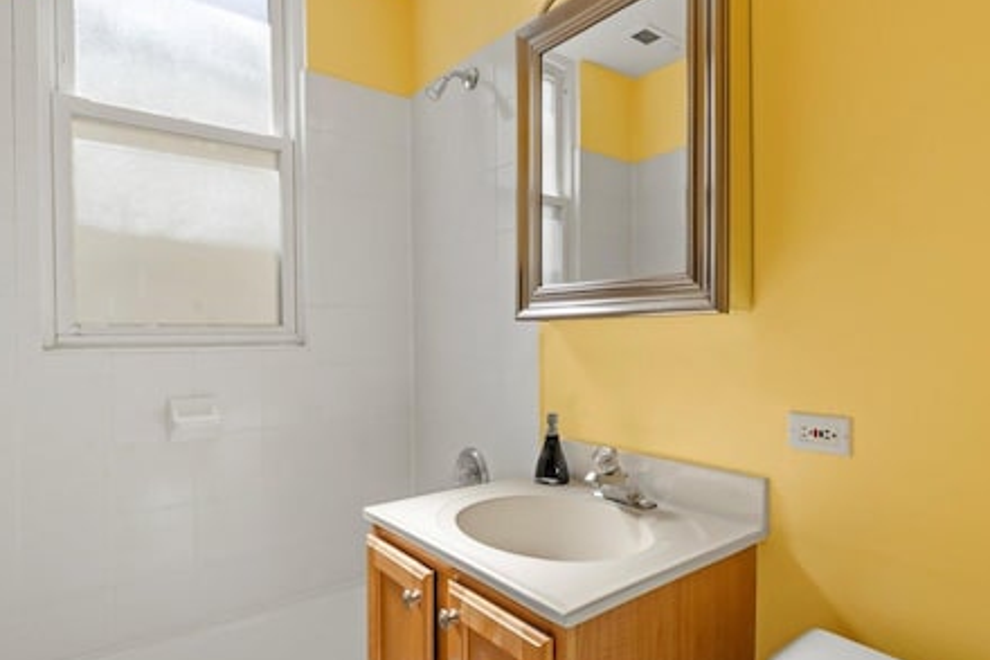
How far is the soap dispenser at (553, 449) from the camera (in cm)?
154.2
